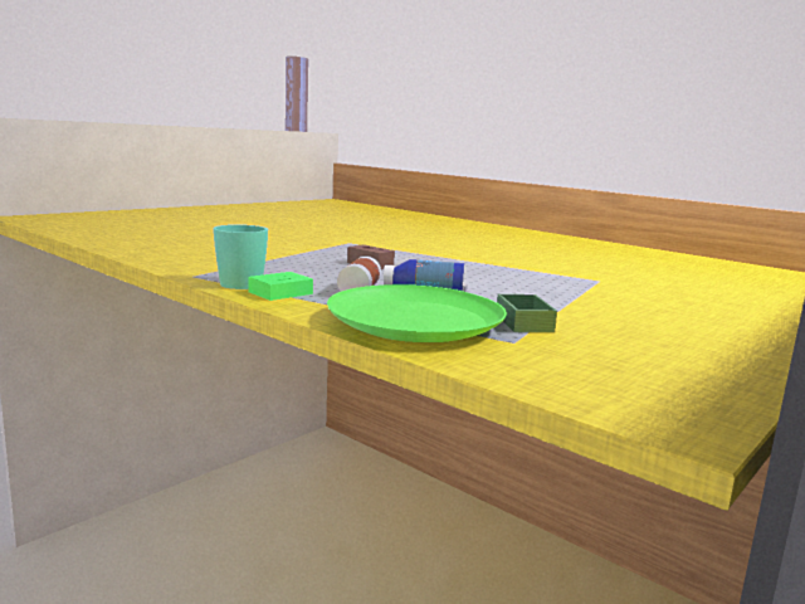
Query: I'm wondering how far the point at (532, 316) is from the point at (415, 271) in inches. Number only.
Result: 7.8
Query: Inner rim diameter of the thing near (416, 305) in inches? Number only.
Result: 8.5
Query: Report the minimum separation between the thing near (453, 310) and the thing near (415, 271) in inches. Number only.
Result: 0.2
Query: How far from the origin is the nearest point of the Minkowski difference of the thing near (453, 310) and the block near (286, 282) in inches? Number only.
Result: 3.0
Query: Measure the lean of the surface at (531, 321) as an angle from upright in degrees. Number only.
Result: 0
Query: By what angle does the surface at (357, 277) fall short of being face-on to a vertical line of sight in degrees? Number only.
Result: 89
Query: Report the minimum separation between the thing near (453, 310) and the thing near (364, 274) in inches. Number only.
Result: 0.4
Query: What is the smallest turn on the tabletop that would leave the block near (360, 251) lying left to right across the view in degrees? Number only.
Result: 39
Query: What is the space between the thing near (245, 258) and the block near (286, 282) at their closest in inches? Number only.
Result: 0.5
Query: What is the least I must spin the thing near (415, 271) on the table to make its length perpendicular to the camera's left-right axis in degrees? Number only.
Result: 85
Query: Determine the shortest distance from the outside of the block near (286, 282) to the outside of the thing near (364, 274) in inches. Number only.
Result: 1.4
